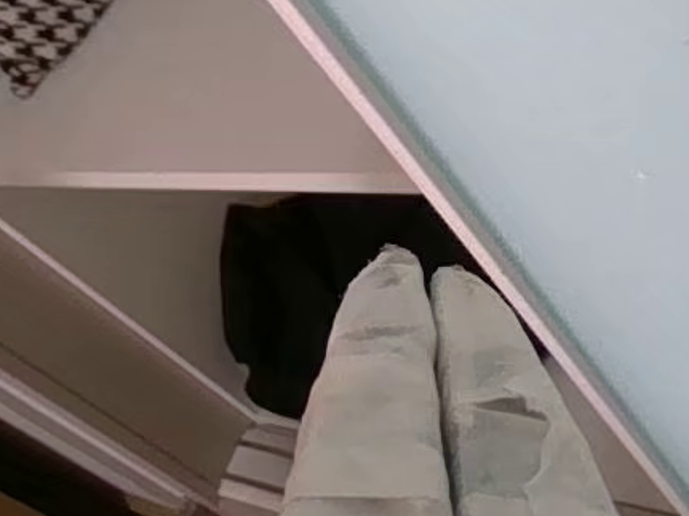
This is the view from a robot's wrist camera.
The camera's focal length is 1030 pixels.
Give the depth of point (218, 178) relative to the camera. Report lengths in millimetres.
around 647mm
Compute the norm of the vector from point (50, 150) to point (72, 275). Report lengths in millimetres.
around 206mm
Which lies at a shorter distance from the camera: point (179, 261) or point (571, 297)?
point (571, 297)
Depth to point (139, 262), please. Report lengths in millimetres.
around 1018mm
